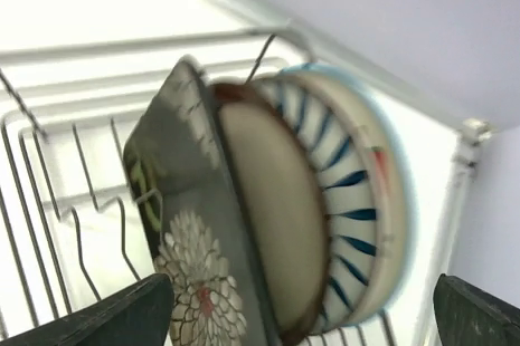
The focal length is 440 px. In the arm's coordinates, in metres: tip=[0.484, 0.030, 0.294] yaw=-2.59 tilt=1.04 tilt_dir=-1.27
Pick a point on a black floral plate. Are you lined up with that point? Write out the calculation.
Black floral plate: pixel (201, 290)
Going straight down, the gripper lands at: (222, 283)
Offset right in the picture ~ -0.005 m
Offset up in the picture ~ -0.005 m
Picture right, in the arm's axes = (cos(yaw), sin(yaw)) = (cos(-2.59), sin(-2.59)) = (-0.852, -0.524)
Picture up, in the arm's axes = (-sin(yaw), cos(yaw)) = (0.524, -0.852)
Move = offset right * picture right + offset up * picture up = -0.005 * (-0.852, -0.524) + (-0.005) * (0.524, -0.852) = (0.002, 0.007) m
Goal = tip + move = (0.484, 0.030) + (0.002, 0.007) = (0.486, 0.037) m
Length of the move = sqrt(0.002**2 + 0.007**2) = 0.007 m
Lined up (within 0.02 m)? 0.007 < 0.02, so yes
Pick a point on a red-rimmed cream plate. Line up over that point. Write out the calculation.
Red-rimmed cream plate: pixel (276, 212)
Going straight down, the gripper lands at: (222, 283)
Offset right in the picture ~ 0.029 m
Offset up in the picture ~ 0.041 m
Picture right, in the arm's axes = (cos(yaw), sin(yaw)) = (cos(-2.59), sin(-2.59)) = (-0.852, -0.524)
Picture up, in the arm's axes = (-sin(yaw), cos(yaw)) = (0.524, -0.852)
Move = offset right * picture right + offset up * picture up = 0.029 * (-0.852, -0.524) + 0.041 * (0.524, -0.852) = (-0.003, -0.050) m
Goal = tip + move = (0.484, 0.030) + (-0.003, -0.050) = (0.481, -0.020) m
Length of the move = sqrt((-0.003)**2 + (-0.050)**2) = 0.050 m
Lined up before moving (within 0.02 m)? 0.050 >= 0.02, so no
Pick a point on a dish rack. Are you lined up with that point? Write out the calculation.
Dish rack: pixel (25, 167)
Going straight down, the gripper lands at: (222, 283)
Offset right in the picture ~ -0.136 m
Offset up in the picture ~ 0.096 m
Picture right, in the arm's axes = (cos(yaw), sin(yaw)) = (cos(-2.59), sin(-2.59)) = (-0.852, -0.524)
Picture up, in the arm's axes = (-sin(yaw), cos(yaw)) = (0.524, -0.852)
Move = offset right * picture right + offset up * picture up = -0.136 * (-0.852, -0.524) + 0.096 * (0.524, -0.852) = (0.166, -0.011) m
Goal = tip + move = (0.484, 0.030) + (0.166, -0.011) = (0.650, 0.019) m
Length of the move = sqrt(0.166**2 + (-0.011)**2) = 0.166 m
Lined up (within 0.02 m)? 0.166 >= 0.02, so no
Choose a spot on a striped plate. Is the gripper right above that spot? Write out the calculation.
Striped plate: pixel (355, 207)
Going straight down, the gripper lands at: (222, 283)
Offset right in the picture ~ 0.084 m
Offset up in the picture ~ 0.048 m
Picture right, in the arm's axes = (cos(yaw), sin(yaw)) = (cos(-2.59), sin(-2.59)) = (-0.852, -0.524)
Picture up, in the arm's axes = (-sin(yaw), cos(yaw)) = (0.524, -0.852)
Move = offset right * picture right + offset up * picture up = 0.084 * (-0.852, -0.524) + 0.048 * (0.524, -0.852) = (-0.046, -0.085) m
Goal = tip + move = (0.484, 0.030) + (-0.046, -0.085) = (0.438, -0.055) m
Length of the move = sqrt((-0.046)**2 + (-0.085)**2) = 0.097 m
Lined up (within 0.02 m)? 0.097 >= 0.02, so no
